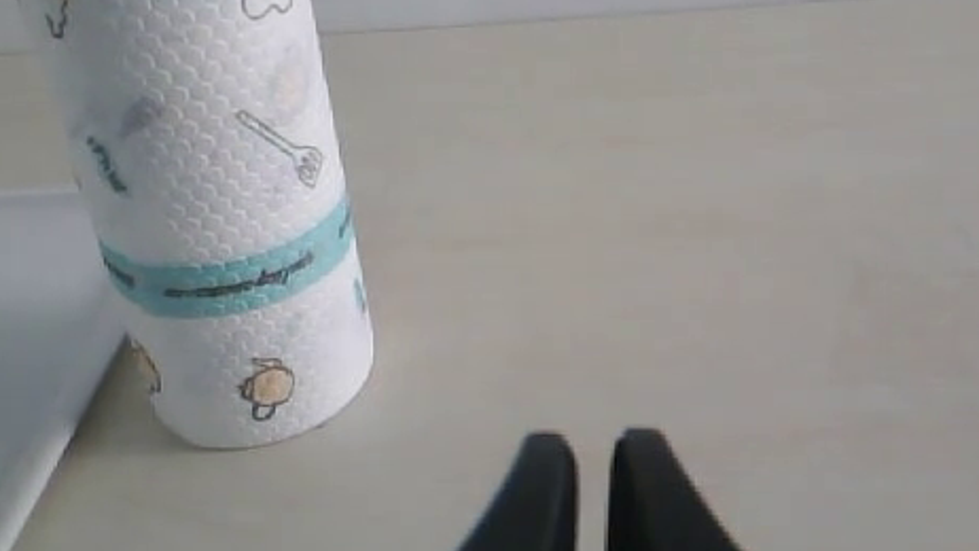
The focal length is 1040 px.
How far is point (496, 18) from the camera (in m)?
0.679
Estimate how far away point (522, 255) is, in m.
0.462
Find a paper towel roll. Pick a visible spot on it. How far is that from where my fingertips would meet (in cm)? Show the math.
Where the fingertips would meet: at (595, 503), depth ≈ 12.0 cm
Paper towel roll: at (193, 123), depth ≈ 30.5 cm
Forward = object depth - fingertip depth = 30.5 - 12.0 = 18.5 cm
Right of the fingertips ≈ -11.8 cm
Down from the fingertips ≈ -6.2 cm
Distance = √(forward² + right² + down²) = √(18.5² + (-11.8)² + (-6.2)²) = 22.8 cm
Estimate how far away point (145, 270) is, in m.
0.331
